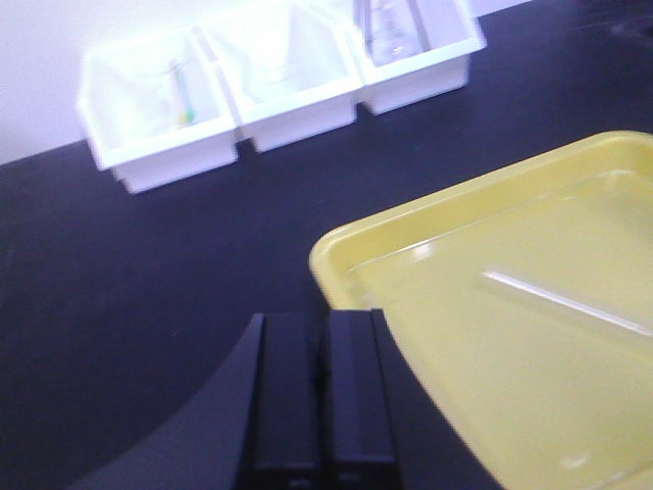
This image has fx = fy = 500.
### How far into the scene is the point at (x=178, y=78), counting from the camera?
about 25.1 inches

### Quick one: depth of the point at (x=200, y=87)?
about 24.5 inches

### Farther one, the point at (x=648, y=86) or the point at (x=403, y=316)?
the point at (x=648, y=86)

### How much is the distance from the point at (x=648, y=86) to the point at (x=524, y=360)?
about 16.9 inches

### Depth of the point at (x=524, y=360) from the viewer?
about 13.2 inches

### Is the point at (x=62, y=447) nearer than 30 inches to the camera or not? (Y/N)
Y

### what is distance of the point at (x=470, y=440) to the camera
about 11.9 inches

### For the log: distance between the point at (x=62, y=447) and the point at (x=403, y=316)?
about 10.1 inches

